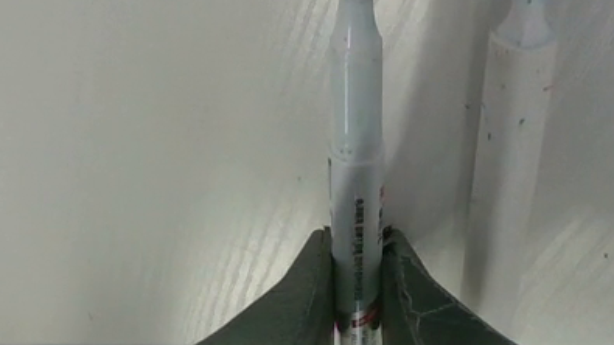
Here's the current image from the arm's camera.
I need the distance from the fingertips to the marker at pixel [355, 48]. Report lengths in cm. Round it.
6

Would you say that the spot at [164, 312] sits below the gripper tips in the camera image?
yes

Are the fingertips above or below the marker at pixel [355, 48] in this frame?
below

